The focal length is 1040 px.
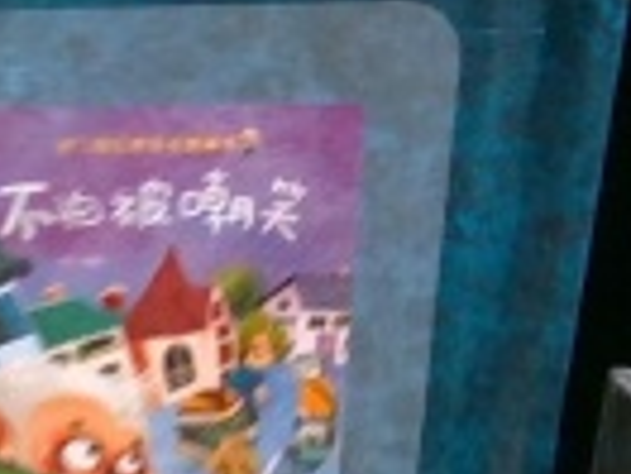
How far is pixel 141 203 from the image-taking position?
11.1 cm

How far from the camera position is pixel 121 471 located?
0.118m

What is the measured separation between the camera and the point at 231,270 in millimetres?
114

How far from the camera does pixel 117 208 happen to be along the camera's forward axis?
0.111 metres

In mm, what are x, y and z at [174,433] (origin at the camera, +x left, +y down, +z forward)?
(16, 22, 118)

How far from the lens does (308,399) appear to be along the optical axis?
0.388 ft

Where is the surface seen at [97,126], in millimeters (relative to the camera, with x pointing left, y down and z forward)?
(23, -12, 108)

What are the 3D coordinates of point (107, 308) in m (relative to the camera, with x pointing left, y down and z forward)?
(0.023, 0.008, 0.113)

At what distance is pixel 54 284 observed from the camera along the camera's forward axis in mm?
112

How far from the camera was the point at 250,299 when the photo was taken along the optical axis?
0.115m

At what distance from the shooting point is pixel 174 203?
0.111 meters

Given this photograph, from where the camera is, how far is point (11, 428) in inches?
4.55
